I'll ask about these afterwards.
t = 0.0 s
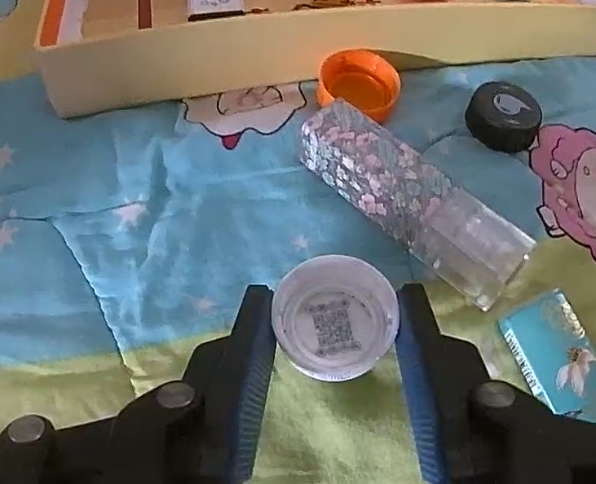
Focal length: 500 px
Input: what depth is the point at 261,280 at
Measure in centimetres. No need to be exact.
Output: 14cm
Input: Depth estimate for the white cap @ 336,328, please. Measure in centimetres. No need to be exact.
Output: 12cm
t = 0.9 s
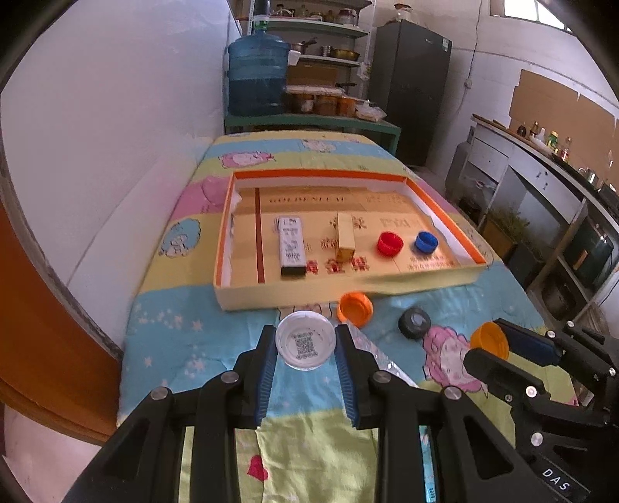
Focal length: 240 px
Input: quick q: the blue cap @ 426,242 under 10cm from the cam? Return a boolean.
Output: False
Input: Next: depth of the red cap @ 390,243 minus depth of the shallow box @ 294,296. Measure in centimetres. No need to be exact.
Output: 8cm
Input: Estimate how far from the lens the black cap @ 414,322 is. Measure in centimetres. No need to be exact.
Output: 19cm
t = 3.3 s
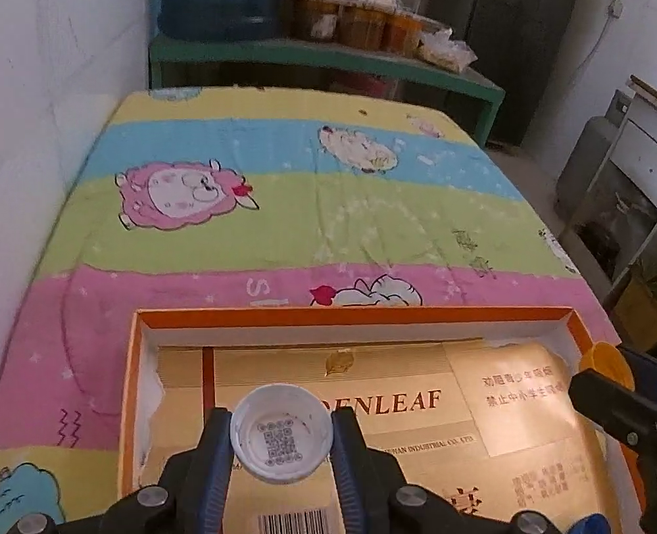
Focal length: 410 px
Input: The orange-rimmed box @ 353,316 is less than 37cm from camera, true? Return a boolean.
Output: True
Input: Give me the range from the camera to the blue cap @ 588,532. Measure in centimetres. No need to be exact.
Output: 16cm
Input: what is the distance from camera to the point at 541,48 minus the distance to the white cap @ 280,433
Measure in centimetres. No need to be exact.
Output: 152cm
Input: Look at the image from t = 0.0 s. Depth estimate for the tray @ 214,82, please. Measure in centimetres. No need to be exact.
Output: 18cm
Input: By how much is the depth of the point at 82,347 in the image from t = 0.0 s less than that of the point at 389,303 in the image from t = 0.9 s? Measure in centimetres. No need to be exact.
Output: 9cm
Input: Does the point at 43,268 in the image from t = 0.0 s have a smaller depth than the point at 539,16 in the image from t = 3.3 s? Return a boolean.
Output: True
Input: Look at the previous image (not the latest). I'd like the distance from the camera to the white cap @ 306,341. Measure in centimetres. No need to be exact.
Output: 12cm
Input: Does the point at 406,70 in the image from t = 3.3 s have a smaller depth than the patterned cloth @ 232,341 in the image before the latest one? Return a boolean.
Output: False
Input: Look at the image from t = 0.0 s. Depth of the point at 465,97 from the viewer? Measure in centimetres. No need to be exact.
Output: 19cm
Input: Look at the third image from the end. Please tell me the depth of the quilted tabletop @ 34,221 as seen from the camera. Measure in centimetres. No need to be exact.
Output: 15cm
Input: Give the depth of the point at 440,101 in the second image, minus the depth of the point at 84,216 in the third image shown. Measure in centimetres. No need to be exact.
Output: 124cm
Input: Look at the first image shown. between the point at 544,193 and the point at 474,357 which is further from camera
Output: The point at 544,193
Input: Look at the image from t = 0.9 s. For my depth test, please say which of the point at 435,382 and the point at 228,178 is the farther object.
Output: The point at 228,178
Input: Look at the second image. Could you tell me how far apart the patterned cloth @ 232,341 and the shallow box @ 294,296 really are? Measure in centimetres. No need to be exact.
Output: 6cm
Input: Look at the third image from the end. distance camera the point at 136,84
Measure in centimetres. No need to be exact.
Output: 17cm
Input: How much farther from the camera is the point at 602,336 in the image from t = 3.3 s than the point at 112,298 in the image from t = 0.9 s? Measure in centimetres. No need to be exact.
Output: 15cm
